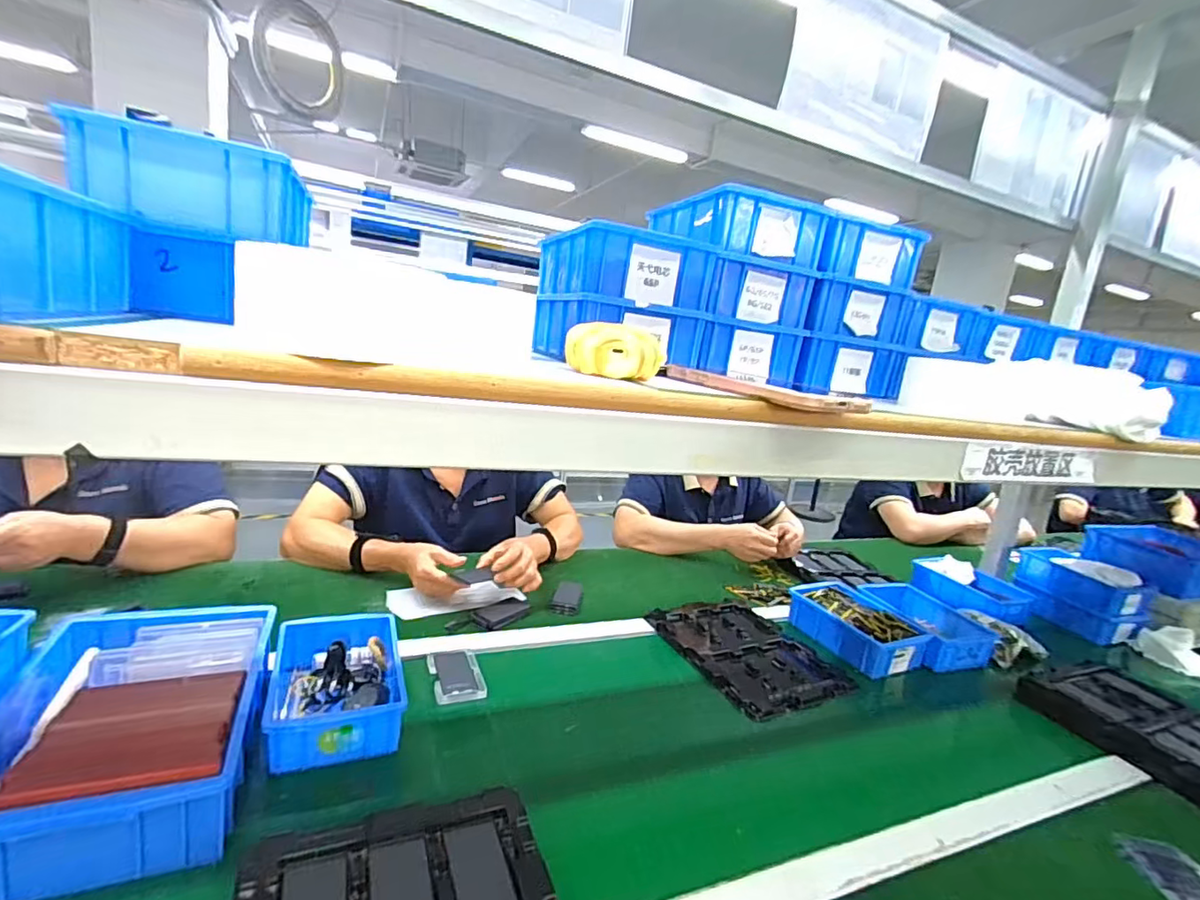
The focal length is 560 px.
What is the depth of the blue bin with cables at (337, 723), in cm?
66.1
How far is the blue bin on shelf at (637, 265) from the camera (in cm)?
58.0
